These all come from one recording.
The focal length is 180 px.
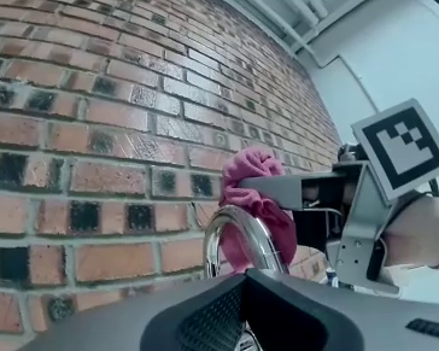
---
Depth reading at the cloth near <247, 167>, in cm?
Approximately 18.9 centimeters
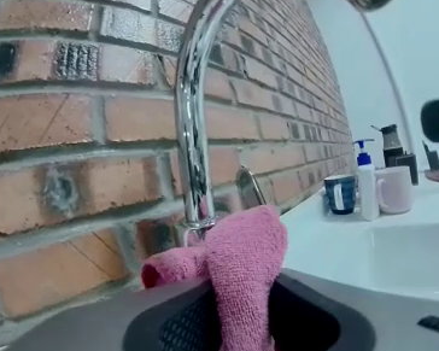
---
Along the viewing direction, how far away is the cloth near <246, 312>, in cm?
Approximately 7.7 centimeters
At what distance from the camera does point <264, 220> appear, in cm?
Approximately 10.1 centimeters
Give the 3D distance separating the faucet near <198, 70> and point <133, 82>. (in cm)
Approximately 10.0 centimeters
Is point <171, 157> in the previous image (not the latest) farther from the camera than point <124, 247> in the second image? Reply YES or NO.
YES
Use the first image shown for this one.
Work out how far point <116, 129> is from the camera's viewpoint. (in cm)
Approximately 29.6 centimeters
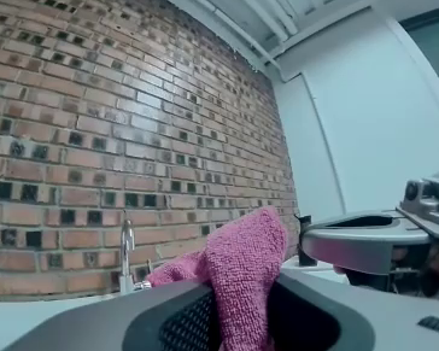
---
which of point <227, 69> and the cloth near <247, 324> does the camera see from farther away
Point <227, 69>
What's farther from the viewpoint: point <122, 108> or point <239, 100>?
Point <239, 100>
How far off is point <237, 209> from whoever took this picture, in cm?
Approximately 96.6 centimeters
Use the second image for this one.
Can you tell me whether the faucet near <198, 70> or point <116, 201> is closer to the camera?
The faucet near <198, 70>
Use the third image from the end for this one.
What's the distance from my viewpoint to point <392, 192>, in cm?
Approximately 9.1 centimeters
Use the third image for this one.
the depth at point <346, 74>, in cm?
Approximately 132.5 centimeters
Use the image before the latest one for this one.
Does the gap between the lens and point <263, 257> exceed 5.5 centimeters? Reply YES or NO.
YES
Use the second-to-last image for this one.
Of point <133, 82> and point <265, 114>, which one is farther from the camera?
Point <265, 114>
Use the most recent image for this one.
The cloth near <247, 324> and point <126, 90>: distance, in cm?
Approximately 83.8 centimeters
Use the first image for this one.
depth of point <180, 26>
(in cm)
Approximately 54.0 centimeters
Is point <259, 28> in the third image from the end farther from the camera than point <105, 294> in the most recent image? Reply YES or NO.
YES
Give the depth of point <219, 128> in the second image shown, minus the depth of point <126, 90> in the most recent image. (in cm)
-42.5 centimeters
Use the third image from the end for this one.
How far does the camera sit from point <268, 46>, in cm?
Approximately 108.8 centimeters
